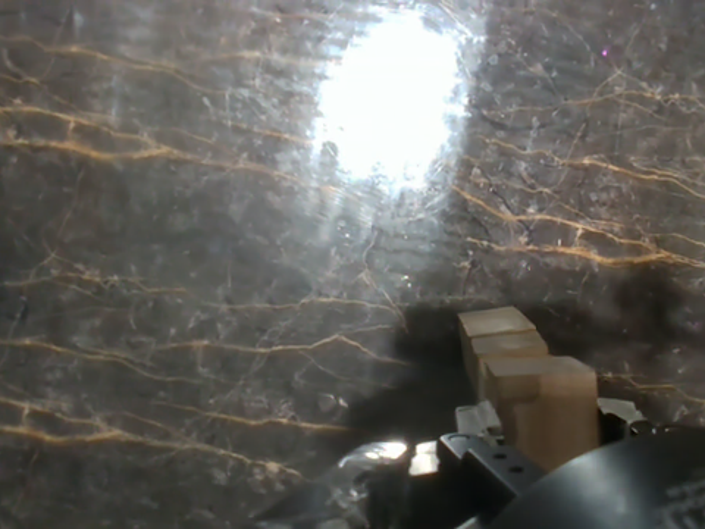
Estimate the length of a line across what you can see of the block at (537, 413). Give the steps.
Real size ≈ 2.8 cm
Edge pixels: (499, 415), (596, 412)
Size in pixels = √((596 − 499)² + (415 − 412)²) = 97 px
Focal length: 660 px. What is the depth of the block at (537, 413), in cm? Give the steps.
Distance = focal length × real size ÷ size in pixels = 660 × 2.8 ÷ 97 = 19.1 cm
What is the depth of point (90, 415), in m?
0.34
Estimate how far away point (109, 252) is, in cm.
33.2
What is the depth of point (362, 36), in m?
0.33
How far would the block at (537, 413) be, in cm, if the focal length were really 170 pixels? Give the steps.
Distance = focal length × real size ÷ size in pixels = 170 × 2.8 ÷ 97 = 4.9 cm
